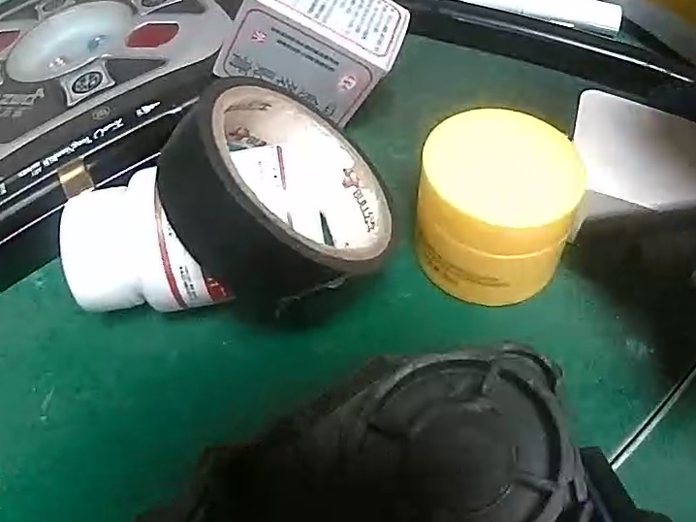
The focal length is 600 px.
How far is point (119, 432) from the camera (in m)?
0.13
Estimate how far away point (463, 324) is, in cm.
14.9
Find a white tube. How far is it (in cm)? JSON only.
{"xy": [524, 0], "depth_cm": 22.1}
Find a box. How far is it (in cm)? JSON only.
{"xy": [314, 35], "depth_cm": 15.2}
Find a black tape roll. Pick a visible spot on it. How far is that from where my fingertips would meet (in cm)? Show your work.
Where the fingertips would meet: pixel (402, 451), depth: about 13.1 cm
Black tape roll: pixel (244, 245), depth: about 11.4 cm
Ahead = object depth - fingertip depth = 11.4 - 13.1 = -1.7 cm
Right of the fingertips: about -3.1 cm
Down from the fingertips: about -4.4 cm
Total distance = sqrt(ahead^2 + right^2 + down^2) = sqrt((-1.7)^2 + (-3.1)^2 + (-4.4)^2) = 5.6 cm
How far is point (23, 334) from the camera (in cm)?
14.1
